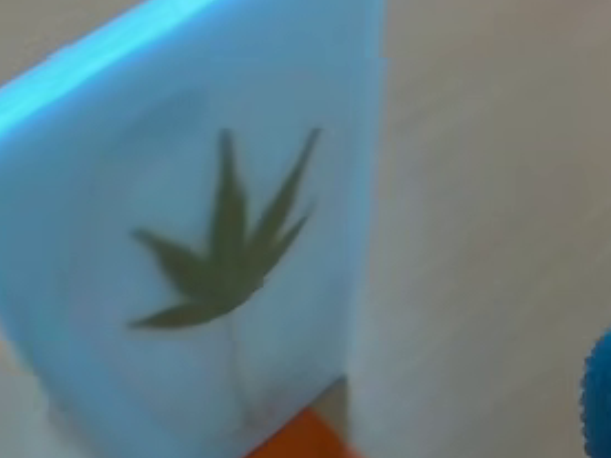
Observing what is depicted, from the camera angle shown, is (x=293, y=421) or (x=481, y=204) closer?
(x=293, y=421)

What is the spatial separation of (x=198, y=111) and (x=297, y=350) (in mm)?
62

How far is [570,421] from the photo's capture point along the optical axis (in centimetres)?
15.9

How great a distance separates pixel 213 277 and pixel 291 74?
2.7 centimetres

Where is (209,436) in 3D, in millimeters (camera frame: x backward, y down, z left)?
(-132, 32, 15)

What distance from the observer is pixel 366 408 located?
15.8cm

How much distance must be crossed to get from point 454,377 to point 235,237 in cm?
7.5

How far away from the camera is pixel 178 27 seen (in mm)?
78

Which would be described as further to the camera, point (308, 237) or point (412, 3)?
point (412, 3)

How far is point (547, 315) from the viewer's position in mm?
175

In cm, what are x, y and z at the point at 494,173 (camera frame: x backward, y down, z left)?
(-19.9, -1.2, -4.1)

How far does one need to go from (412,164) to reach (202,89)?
12.0 centimetres

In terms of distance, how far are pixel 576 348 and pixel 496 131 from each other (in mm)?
59

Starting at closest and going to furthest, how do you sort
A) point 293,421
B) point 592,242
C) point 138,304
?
point 138,304, point 293,421, point 592,242

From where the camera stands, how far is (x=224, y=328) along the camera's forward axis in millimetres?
115

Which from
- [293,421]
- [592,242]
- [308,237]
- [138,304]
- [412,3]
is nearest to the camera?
[138,304]

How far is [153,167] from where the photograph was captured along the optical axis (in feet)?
0.281

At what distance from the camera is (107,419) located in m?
0.107

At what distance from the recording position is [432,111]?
0.693 ft

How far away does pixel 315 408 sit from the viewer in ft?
0.514

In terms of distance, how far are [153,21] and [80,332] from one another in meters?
0.035

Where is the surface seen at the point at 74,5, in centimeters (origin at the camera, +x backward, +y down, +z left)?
(-22.9, -5.8, 6.1)

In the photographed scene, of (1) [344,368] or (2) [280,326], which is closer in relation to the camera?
(2) [280,326]
